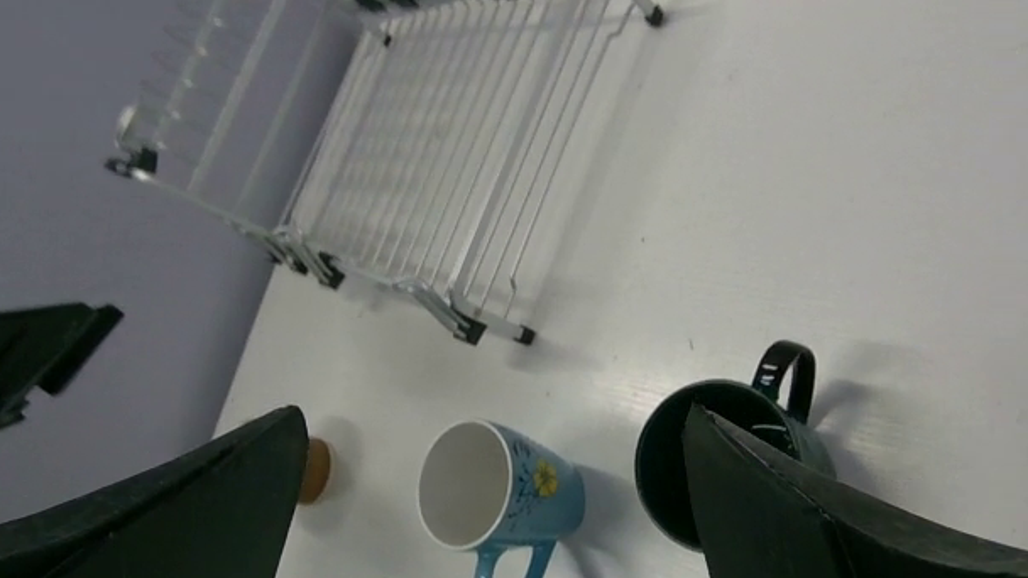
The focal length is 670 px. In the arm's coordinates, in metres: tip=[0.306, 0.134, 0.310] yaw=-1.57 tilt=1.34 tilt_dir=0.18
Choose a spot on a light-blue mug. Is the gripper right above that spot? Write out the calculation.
Light-blue mug: at (526, 496)
Going straight down, the gripper lands at: (850, 542)
Gap right in the image ≈ -0.157 m
Gap up in the image ≈ 0.031 m
Image right, in the arm's axes = (cos(yaw), sin(yaw)) = (cos(-1.57), sin(-1.57)) = (0.001, -1.000)
Image up, in the arm's axes = (-sin(yaw), cos(yaw)) = (1.000, 0.001)
Move = gap right * image right + gap up * image up = -0.157 * (0.001, -1.000) + 0.031 * (1.000, 0.001) = (0.031, 0.157) m
Target = tip + move = (0.306, 0.134) + (0.031, 0.157) = (0.337, 0.291) m
Distance to move = sqrt(0.031^2 + 0.157^2) = 0.160 m
Lined up (within 0.02 m)? 0.160 >= 0.02, so no
